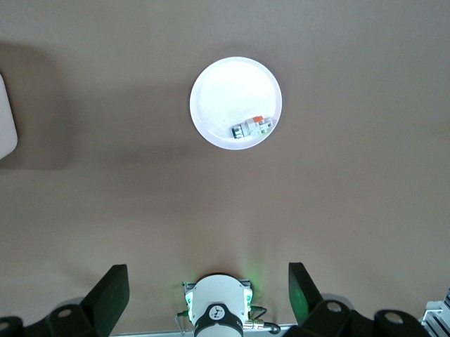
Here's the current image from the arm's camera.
How much is the width of the plate near [236, 90]? A rough figure will do.
0.18 m

How far off is the plate near [236, 90] from whoever took this picture? A rough figure will do.
0.55 m

